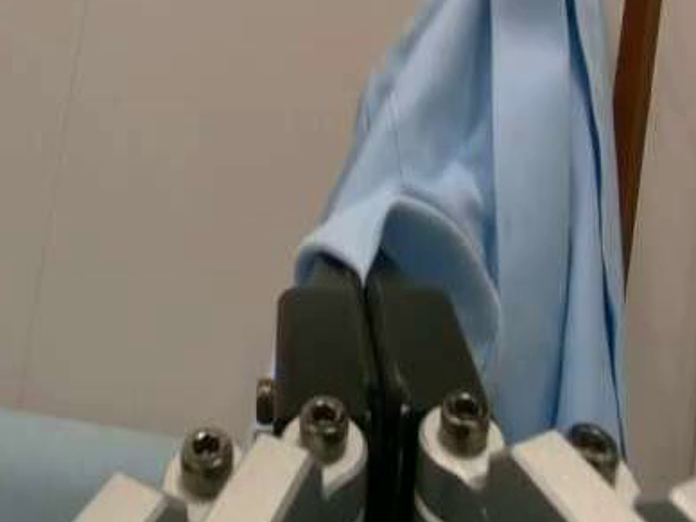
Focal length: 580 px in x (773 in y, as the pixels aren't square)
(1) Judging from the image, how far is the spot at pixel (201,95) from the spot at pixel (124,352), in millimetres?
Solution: 247 millimetres
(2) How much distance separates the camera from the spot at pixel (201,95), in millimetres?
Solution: 692 millimetres
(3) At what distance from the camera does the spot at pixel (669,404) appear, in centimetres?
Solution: 104.5 centimetres
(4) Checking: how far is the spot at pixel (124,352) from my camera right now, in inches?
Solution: 25.6 inches
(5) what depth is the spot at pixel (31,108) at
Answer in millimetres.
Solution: 603 millimetres
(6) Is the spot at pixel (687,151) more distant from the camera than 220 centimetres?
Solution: no
